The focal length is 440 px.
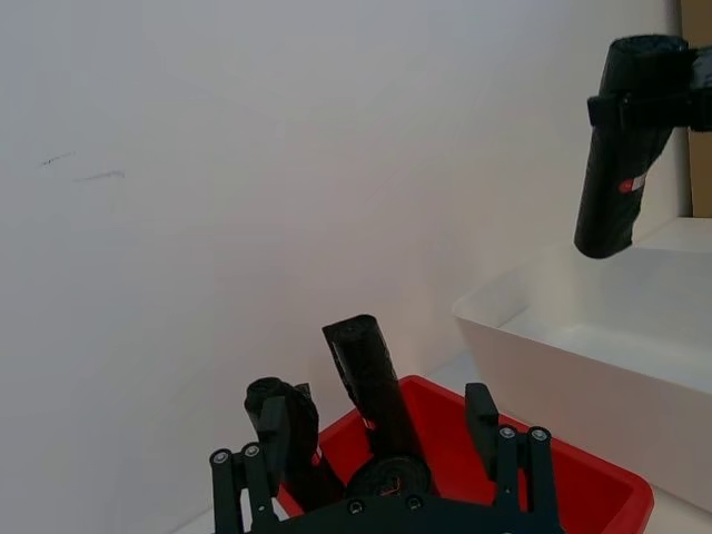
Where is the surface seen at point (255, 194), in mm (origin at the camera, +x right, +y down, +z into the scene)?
(-104, -67, 446)

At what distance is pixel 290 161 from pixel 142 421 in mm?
294

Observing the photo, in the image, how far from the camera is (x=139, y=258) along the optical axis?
1.319ft

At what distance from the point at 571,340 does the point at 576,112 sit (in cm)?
34.0

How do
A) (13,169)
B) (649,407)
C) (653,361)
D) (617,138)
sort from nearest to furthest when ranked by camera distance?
(617,138) < (649,407) < (13,169) < (653,361)

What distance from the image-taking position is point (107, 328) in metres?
0.396

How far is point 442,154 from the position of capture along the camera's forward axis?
54.5 cm

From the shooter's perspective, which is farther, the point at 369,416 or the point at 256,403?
the point at 369,416

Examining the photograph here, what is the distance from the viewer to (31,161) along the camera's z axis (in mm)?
357

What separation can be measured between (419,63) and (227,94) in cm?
23.1

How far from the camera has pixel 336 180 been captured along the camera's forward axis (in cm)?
48.5

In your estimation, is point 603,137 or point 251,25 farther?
point 251,25

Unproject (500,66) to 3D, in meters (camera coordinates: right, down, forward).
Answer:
(0.185, -0.253, 0.568)

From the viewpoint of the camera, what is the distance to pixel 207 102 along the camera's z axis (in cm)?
41.5

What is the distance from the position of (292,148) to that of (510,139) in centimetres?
31.0

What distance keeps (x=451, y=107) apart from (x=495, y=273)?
23.1cm

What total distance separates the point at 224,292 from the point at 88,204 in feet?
0.470

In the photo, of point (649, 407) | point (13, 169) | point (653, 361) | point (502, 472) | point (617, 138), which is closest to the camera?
point (502, 472)

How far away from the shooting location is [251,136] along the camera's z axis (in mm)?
438

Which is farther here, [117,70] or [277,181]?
[277,181]

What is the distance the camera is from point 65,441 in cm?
38.9

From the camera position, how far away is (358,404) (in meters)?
0.387

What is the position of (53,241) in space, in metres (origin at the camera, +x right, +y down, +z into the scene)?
(-0.259, -0.016, 0.370)
